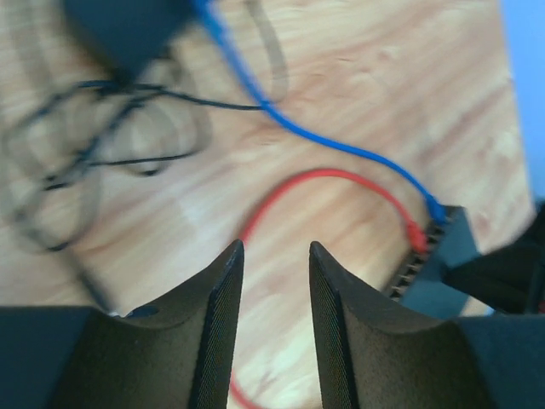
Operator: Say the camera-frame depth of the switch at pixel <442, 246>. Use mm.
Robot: about 331 millimeters
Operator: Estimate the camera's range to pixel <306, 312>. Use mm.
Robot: about 265 millimeters
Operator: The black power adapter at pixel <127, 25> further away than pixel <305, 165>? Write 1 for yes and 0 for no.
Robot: 0
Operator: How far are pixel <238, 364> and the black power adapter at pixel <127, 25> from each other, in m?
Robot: about 0.21 meters
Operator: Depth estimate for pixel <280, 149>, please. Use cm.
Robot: about 24 centimeters
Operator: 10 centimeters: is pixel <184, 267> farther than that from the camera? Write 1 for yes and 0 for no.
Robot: 1
